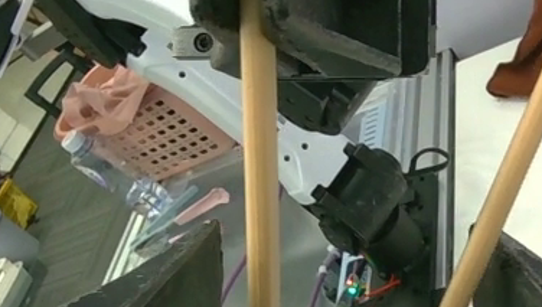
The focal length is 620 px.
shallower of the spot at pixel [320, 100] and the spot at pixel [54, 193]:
the spot at pixel [320, 100]
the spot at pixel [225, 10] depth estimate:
4.3 inches
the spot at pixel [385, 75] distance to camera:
6.7 inches
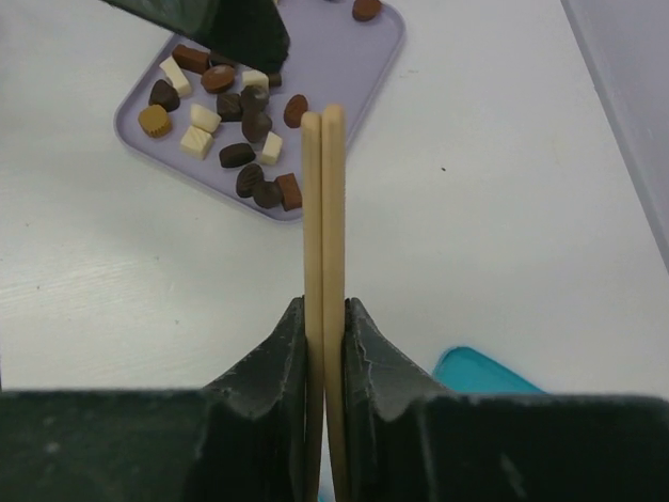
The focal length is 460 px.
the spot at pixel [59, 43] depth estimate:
18.7 inches
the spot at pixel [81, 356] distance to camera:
16.0 inches
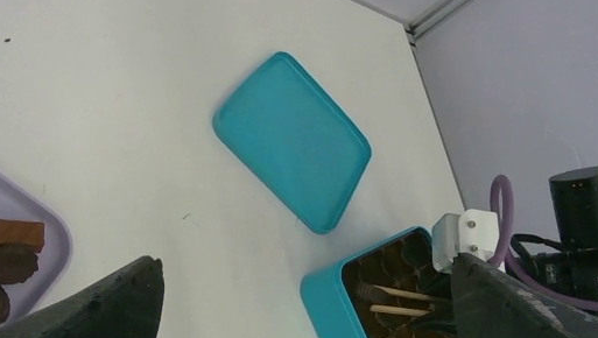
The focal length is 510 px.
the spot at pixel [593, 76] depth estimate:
30.0 inches
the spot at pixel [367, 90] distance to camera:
30.2 inches
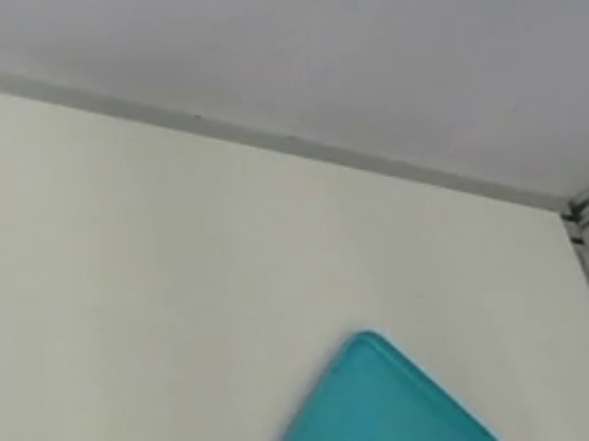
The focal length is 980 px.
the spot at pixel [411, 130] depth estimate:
34.9 inches
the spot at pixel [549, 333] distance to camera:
35.3 inches
